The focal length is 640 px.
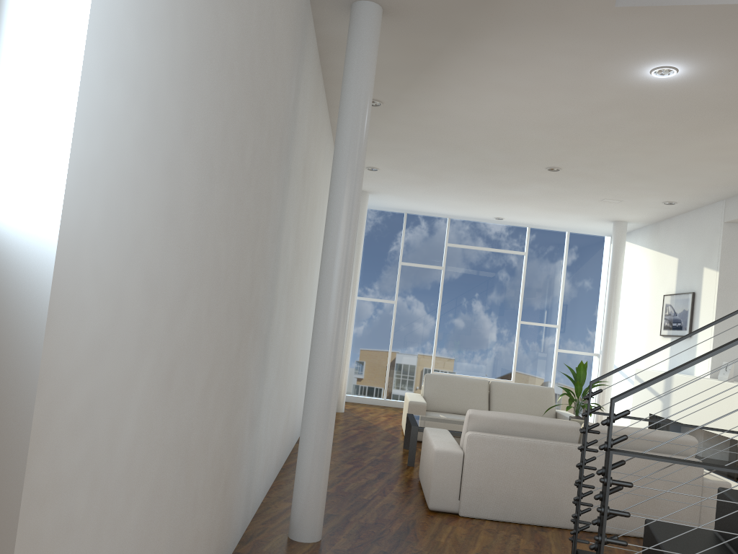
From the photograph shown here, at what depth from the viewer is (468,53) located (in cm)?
328

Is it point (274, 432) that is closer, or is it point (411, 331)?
point (274, 432)

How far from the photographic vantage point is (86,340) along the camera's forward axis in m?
0.97

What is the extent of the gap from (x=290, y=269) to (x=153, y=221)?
2.16m

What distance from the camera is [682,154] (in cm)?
449

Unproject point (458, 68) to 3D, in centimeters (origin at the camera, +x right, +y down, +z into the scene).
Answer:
(48, -123, 348)

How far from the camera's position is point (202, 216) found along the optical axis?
5.03 ft

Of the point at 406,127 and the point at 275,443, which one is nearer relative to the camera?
the point at 275,443

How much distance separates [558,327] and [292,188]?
564 centimetres

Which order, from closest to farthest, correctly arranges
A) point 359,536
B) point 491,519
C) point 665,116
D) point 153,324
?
point 153,324 → point 359,536 → point 491,519 → point 665,116

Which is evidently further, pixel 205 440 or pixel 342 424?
pixel 342 424

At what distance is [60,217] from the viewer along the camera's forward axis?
85 centimetres

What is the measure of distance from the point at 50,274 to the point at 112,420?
1.20 ft

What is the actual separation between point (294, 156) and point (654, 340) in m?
5.01

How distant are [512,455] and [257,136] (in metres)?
2.22

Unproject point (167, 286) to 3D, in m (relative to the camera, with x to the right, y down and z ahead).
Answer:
(-0.42, -0.01, 1.33)

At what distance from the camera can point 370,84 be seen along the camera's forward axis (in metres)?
2.88

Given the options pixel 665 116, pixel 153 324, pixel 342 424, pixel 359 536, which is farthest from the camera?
pixel 342 424

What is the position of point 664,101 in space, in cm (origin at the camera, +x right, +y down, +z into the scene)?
(167, -109, 361)

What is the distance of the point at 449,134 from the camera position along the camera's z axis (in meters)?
4.65

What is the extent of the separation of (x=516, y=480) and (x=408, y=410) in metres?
2.22

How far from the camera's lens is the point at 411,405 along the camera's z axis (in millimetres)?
5588

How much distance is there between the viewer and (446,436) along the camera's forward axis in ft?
12.7
